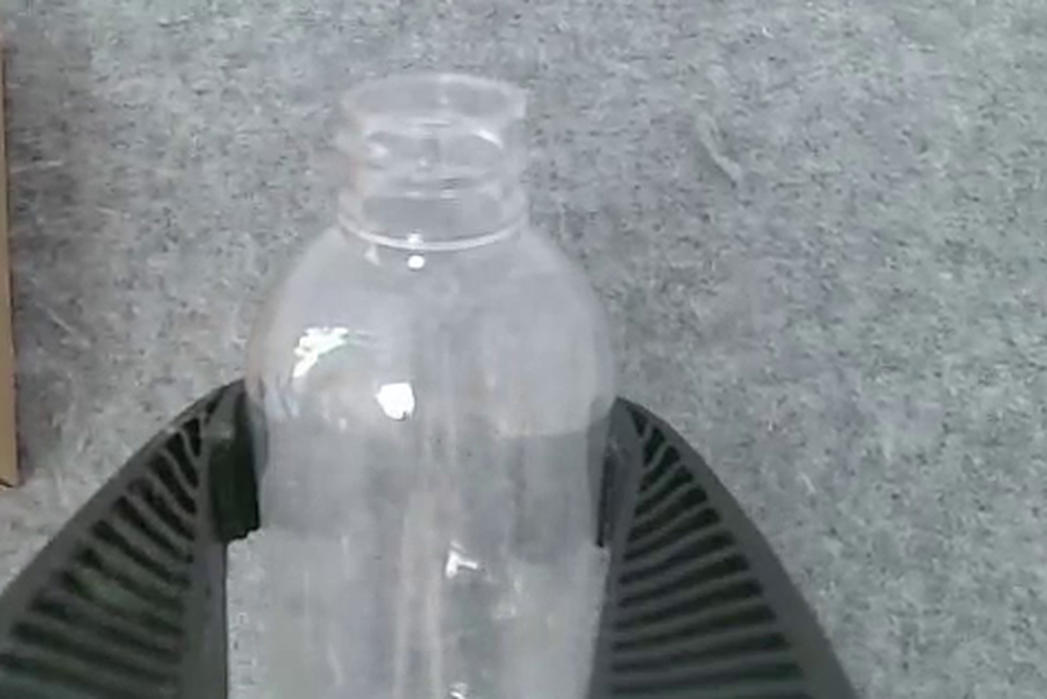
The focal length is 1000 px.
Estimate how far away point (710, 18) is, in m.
0.334
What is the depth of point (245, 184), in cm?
30.9
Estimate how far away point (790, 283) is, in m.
0.294
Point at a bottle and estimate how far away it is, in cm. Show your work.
Position in the image: (391, 417)
Opposite edges: (256, 433), (605, 433)
Apparent size = 605 - 256 = 349 px
Physical size: about 4.4 cm
Depth = focal length * physical size / apparent size = 1000 * 4.4 / 349 = 12.6 cm
